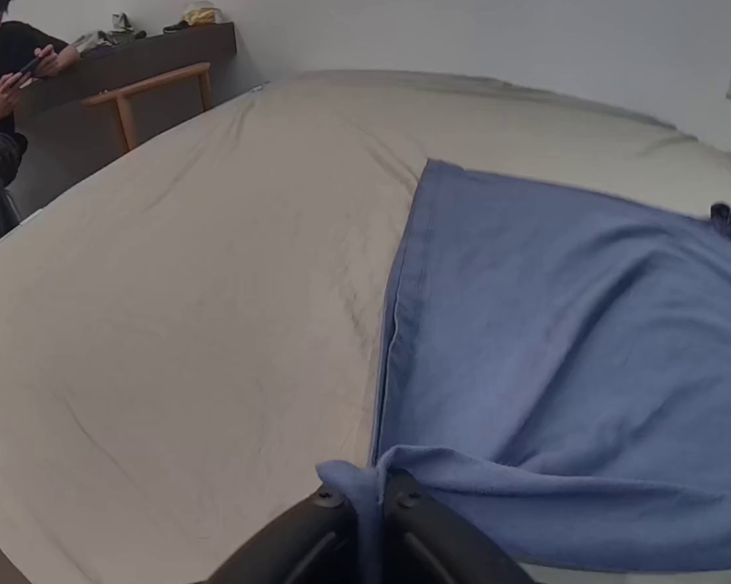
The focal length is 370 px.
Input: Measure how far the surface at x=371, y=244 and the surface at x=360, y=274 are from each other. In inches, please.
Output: Around 1.9 in.
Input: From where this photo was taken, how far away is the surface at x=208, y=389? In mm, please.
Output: Around 240 mm.
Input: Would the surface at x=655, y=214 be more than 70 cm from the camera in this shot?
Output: No.
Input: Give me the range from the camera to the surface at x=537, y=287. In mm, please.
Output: Around 306 mm.
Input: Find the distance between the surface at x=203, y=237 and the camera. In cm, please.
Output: Around 38.3 cm.
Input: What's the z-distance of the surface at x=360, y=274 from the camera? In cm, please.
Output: Around 32.6 cm.
